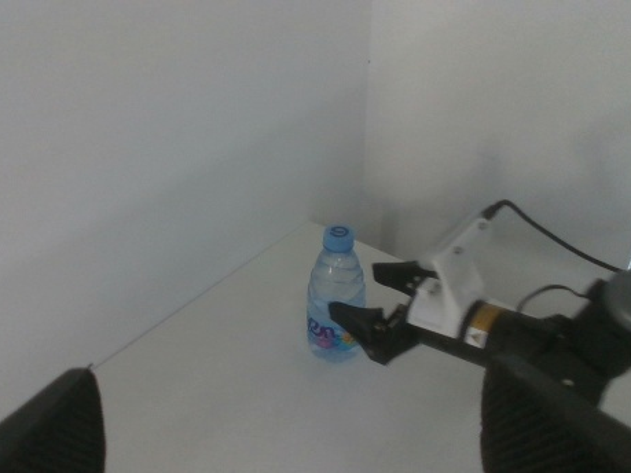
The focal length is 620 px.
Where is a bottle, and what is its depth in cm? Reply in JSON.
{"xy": [334, 297], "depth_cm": 65.7}
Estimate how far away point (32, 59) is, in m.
0.542
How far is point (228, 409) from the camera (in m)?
0.703
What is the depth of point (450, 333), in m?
0.554
